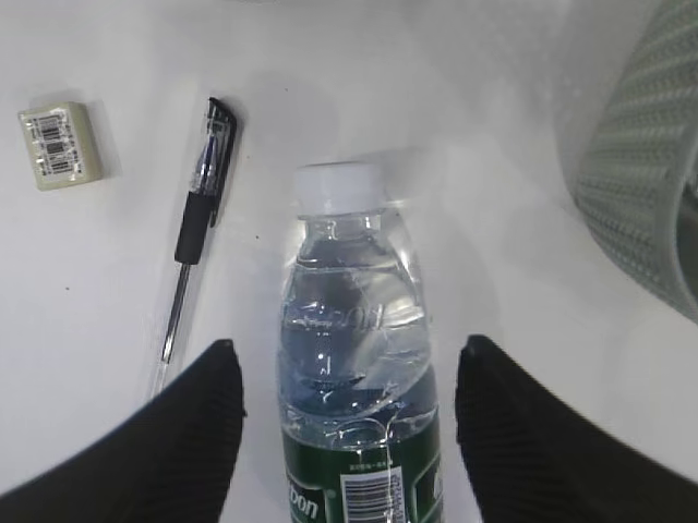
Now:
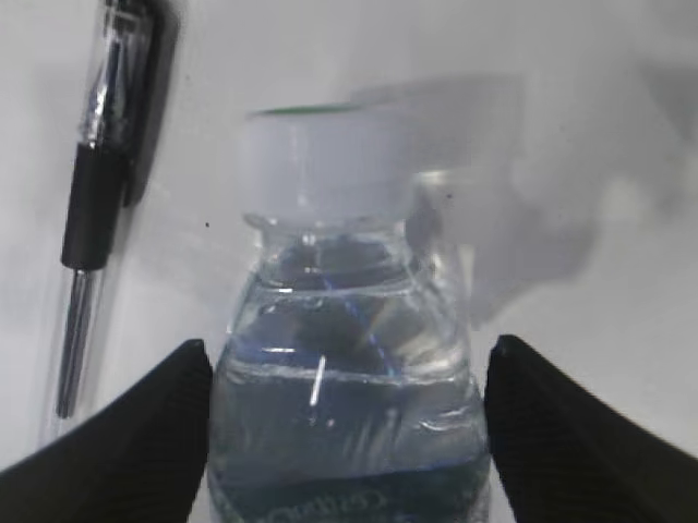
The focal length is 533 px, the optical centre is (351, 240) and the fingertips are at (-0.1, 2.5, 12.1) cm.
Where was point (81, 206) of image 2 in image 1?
[187, 226]
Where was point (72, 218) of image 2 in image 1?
[182, 233]
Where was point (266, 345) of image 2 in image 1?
[307, 303]
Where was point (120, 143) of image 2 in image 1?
[212, 190]
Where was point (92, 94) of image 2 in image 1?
[198, 164]
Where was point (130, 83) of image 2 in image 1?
[218, 158]
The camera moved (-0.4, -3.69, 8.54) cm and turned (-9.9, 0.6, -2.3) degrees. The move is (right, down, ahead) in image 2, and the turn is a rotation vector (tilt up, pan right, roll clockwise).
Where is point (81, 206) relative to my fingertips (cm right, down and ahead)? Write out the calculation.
In image 1: (187, 226)
Lens distortion: small
Without the rotation = (187, 226) rotated by (9.9, -0.6, 2.3) degrees = (180, 125)
Parallax in x = 180 − 81 = 99 px
Pixels from centre = 180 − 351 = -171 px
Depth = (focal length × move right − pixels from centre × move ahead) / parallax = (533 × (-0.4) − (-171) × 8.54) / 99 = (-213.2 − (-1460.34)) / 99 = 1247.14 / 99 = 12.6 cm
Right of the camera = (x − centre x) × depth / focal length = (81 − 351) × 12.6 / 533 = -6.4 cm
Down from the camera = (y − centre y) × depth / focal length = (206 − 240) × 12.6 / 533 = -0.8 cm
From the fingertips = (right, down, depth) − fingertips = (-6.4, -0.8, 12.6) − (-0.1, 2.5, 12.1) = (-6.3, -3.3, 0.5) cm
Would closing now pinch that exact spot? no
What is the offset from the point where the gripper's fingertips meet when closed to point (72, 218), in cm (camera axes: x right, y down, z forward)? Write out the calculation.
In image 1: (182, 233)
Lens distortion: small
Without the rotation = (182, 233) rotated by (9.9, -0.6, 2.3) degrees = (175, 132)
Parallax in x = 175 − 72 = 103 px
Pixels from centre = 175 − 351 = -176 px
Depth = (focal length × move right − pixels from centre × move ahead) / parallax = (533 × (-0.4) − (-176) × 8.54) / 103 = (-213.2 − (-1503.04)) / 103 = 1289.84 / 103 = 12.5 cm
Right of the camera = (x − centre x) × depth / focal length = (72 − 351) × 12.5 / 533 = -6.5 cm
Down from the camera = (y − centre y) × depth / focal length = (218 − 240) × 12.5 / 533 = -0.5 cm
From the fingertips = (right, down, depth) − fingertips = (-6.5, -0.5, 12.5) − (-0.1, 2.5, 12.1) = (-6.4, -3.0, 0.4) cm
Would closing now pinch that exact spot? no
